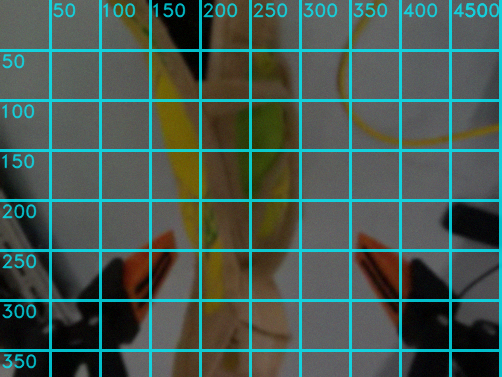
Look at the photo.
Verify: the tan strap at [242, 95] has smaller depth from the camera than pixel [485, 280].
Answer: Yep.
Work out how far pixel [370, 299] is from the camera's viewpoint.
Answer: 21.7 inches.
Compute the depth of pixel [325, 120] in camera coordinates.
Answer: 16.1 inches.
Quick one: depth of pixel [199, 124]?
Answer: 5.4 inches.
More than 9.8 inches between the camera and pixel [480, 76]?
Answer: Yep.
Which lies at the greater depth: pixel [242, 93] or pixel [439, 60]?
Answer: Pixel [439, 60].
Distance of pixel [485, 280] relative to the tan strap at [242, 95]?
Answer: 31.1 inches.
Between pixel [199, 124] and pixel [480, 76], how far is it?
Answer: 21.2 inches.
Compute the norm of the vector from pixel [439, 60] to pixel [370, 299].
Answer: 21.4 inches.
